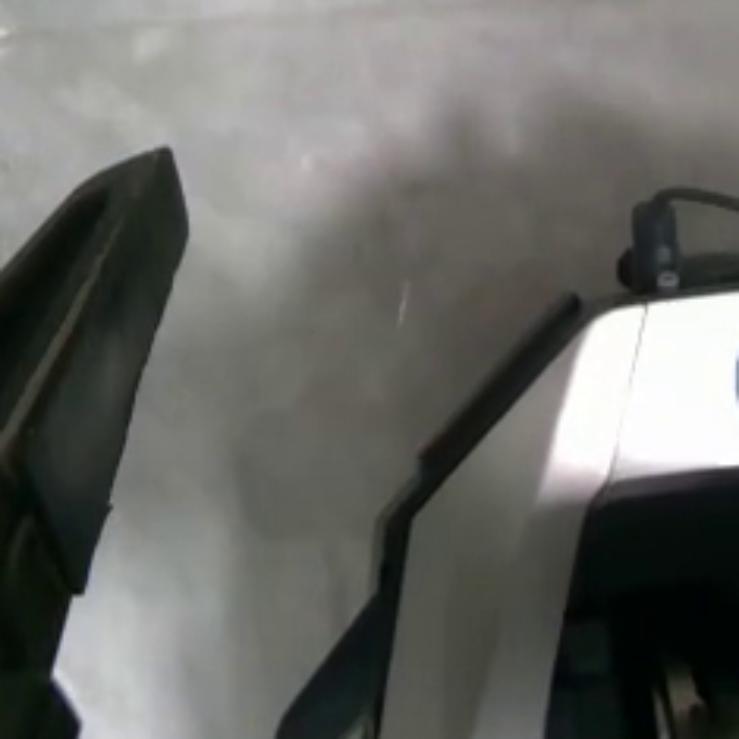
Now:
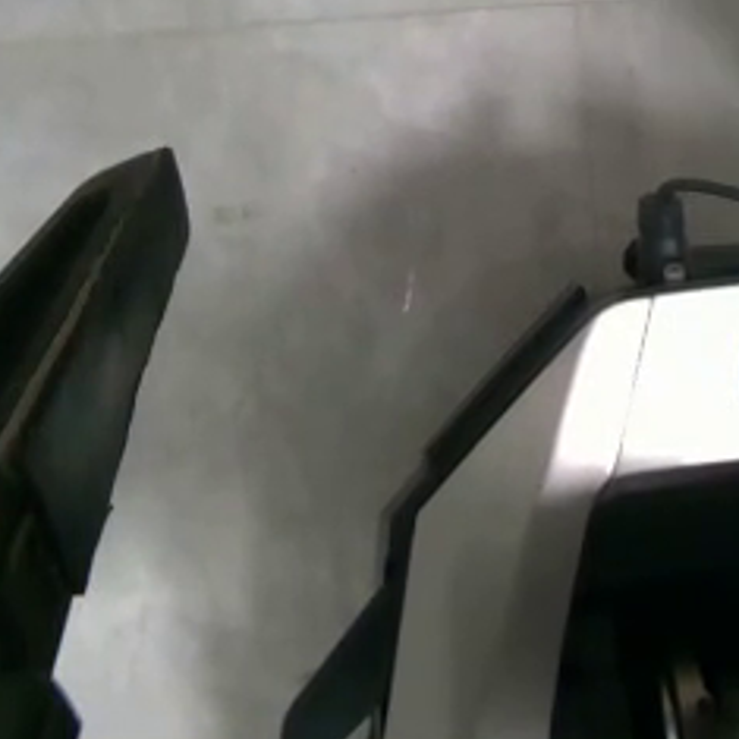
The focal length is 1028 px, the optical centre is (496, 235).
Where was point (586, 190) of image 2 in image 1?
out of view
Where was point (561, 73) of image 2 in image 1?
[738, 52]
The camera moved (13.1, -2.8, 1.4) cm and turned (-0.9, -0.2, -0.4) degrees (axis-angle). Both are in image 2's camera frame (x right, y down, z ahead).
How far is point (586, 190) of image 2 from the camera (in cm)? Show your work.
Match in image 1: out of view, so can't triangulate
Depth ≈ 73.0 cm
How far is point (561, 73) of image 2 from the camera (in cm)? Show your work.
Match in image 1: (738, 52)
Lens distortion: small
Corrected for the turn = (738, 52) rotated by (0.9, 0.2, 0.4) degrees = (744, 37)
Disparity in x = 744 - 561 = 183 px
Pixels from centre = 744 - 496 = 248 px
Depth = (focal length × move right - pixels from centre × move ahead) / disparity = (1028 × 13.1 - 248 × 1.4) / 183 = (13466.8 - 347.2) / 183 = 13119.6 / 183 = 71.7 cm
